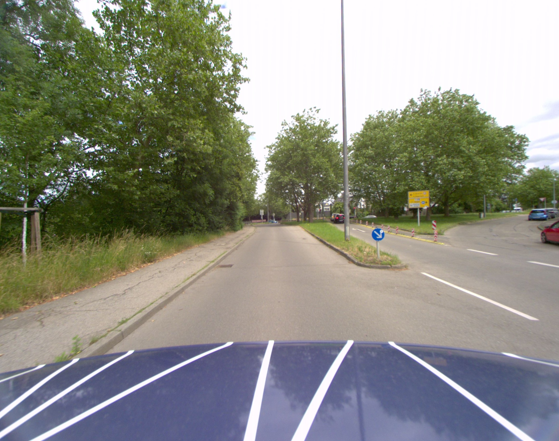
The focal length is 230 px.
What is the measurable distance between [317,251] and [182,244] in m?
6.13

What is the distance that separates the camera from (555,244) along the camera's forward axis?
13.8 m

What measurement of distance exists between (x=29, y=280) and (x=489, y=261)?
43.6 feet

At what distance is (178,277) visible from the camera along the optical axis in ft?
20.4

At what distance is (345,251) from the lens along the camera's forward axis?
31.1 ft

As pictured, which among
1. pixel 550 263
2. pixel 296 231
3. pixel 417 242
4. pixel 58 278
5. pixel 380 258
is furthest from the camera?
pixel 296 231

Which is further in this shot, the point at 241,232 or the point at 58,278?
the point at 241,232

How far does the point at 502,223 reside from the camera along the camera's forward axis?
3117 centimetres

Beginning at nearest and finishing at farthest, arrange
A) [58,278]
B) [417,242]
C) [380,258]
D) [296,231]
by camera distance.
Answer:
1. [58,278]
2. [380,258]
3. [417,242]
4. [296,231]

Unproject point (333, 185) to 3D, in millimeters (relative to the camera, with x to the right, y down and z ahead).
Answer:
(9945, -6544, 44395)

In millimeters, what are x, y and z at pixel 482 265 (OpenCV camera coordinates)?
(7005, 1555, 8359)

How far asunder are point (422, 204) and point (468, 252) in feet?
57.8

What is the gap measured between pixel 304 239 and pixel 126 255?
11.7 m

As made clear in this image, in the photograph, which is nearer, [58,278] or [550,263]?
[58,278]

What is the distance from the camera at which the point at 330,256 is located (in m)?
9.72

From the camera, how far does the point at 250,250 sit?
39.3 feet

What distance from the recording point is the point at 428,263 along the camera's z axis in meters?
8.72

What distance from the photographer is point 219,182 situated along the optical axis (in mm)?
15491

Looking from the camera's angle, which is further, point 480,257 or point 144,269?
point 480,257

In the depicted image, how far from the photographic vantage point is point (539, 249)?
40.8ft

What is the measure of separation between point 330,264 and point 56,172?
28.0 feet

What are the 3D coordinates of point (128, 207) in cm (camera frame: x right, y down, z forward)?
(-678, -60, 1024)

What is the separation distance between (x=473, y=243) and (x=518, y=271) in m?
9.01
